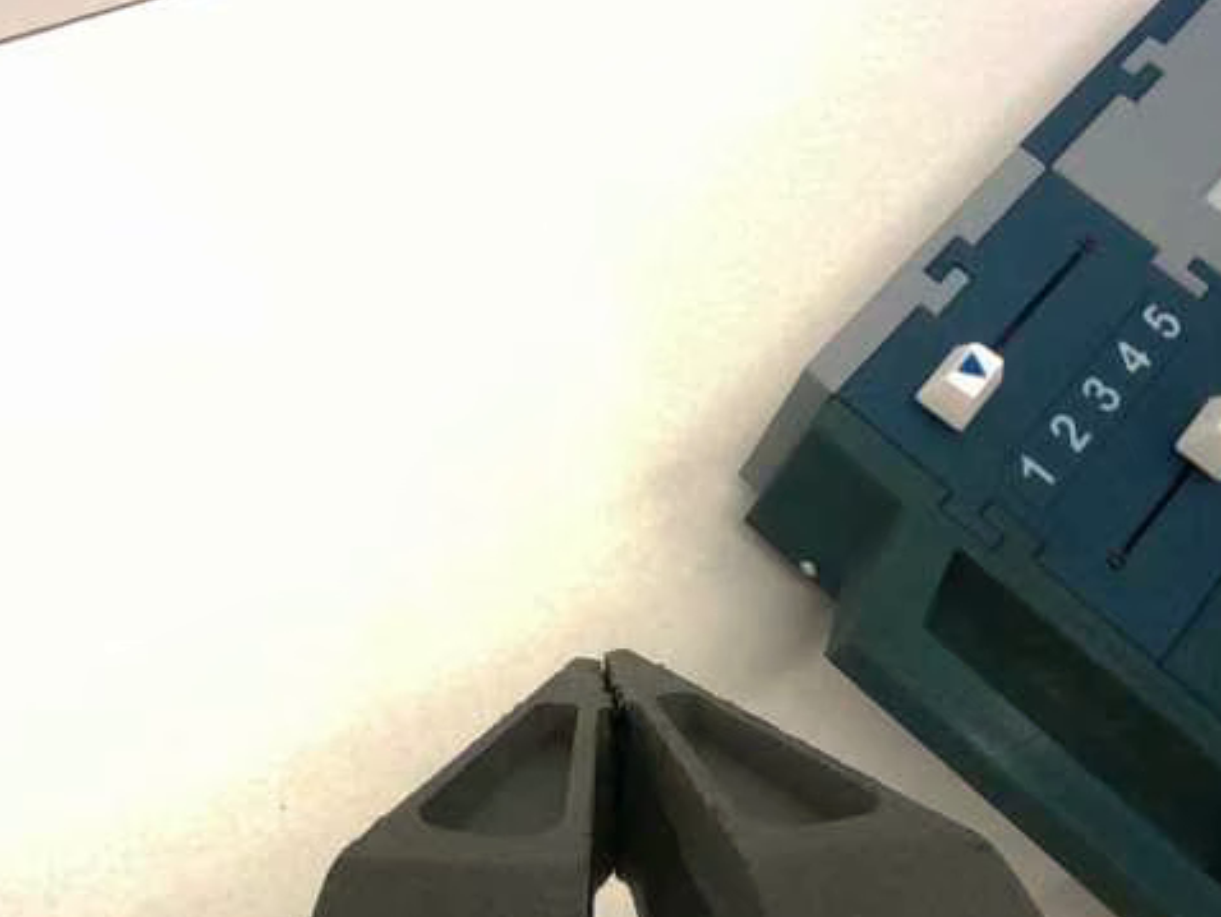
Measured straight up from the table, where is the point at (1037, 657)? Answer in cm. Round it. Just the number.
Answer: 7
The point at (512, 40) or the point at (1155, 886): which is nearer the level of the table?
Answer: point at (512, 40)
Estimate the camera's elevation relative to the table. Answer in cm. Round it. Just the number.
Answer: 34
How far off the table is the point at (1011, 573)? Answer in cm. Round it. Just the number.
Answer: 9
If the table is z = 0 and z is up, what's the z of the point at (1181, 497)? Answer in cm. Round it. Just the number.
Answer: 9
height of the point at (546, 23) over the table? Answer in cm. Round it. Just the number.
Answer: 0
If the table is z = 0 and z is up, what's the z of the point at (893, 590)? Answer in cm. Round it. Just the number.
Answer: 9
